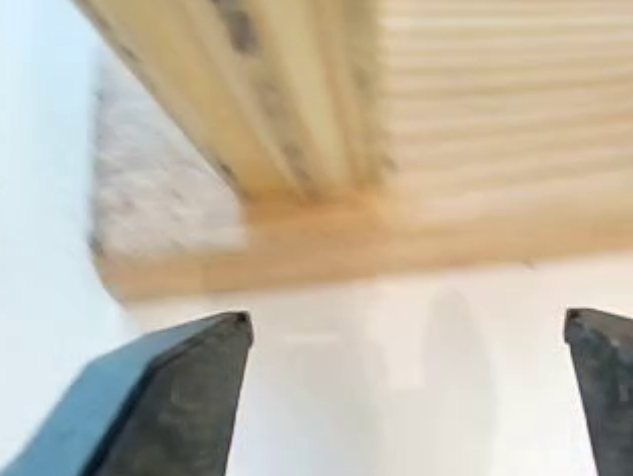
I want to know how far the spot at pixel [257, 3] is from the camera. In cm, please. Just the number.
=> 9.0
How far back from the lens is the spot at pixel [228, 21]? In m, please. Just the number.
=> 0.093
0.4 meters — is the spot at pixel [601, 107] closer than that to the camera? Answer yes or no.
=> Yes.
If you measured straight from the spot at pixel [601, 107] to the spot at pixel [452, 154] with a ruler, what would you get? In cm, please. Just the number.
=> 4.8
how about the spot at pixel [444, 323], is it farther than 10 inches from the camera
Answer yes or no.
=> No.
